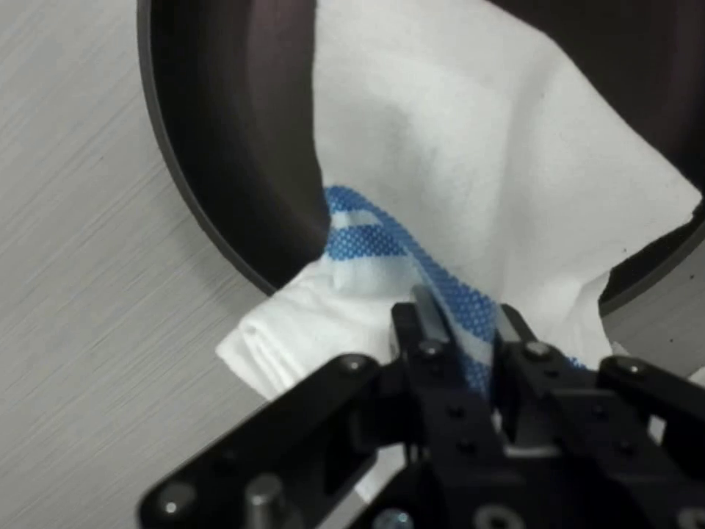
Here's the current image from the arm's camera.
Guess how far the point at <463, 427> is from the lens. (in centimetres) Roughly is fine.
The point at <463, 427> sits about 9 centimeters away.
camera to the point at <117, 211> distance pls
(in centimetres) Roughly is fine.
Close to 34 centimeters.
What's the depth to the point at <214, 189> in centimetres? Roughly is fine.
The depth is 29 centimeters.
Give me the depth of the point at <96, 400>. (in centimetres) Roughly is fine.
Roughly 39 centimeters from the viewpoint.
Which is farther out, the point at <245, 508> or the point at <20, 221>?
The point at <20, 221> sits farther back.
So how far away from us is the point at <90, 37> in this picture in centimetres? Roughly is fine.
The depth is 31 centimeters.
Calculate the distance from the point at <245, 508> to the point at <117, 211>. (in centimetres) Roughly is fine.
Around 30 centimeters, point to point.
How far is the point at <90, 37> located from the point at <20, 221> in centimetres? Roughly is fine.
roughly 13 centimeters
